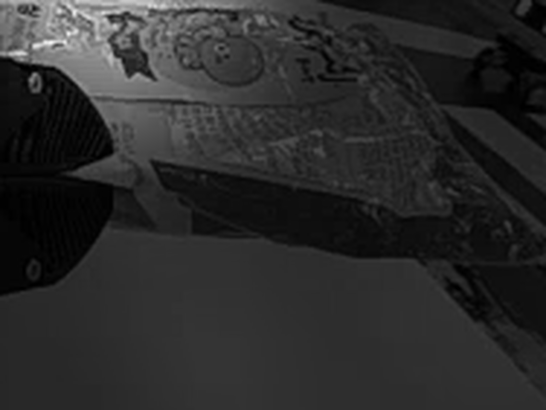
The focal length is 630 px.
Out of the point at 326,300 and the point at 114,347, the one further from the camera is the point at 326,300.
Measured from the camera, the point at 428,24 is 5283 millimetres away.
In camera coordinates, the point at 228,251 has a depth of 481 millimetres.
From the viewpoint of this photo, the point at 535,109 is 4362 millimetres away.
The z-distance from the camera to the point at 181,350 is 388 millimetres.
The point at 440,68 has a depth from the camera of 4241 millimetres.
